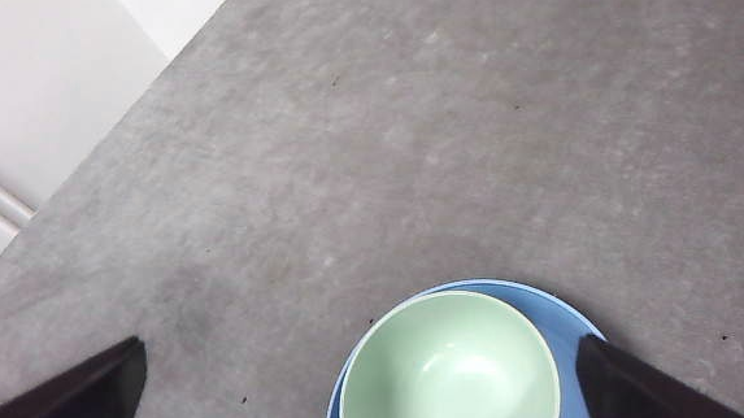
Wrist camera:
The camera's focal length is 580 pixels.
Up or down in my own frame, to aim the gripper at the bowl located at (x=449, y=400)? Move the gripper down.
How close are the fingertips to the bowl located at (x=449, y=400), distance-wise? 0.301 m in a straight line.
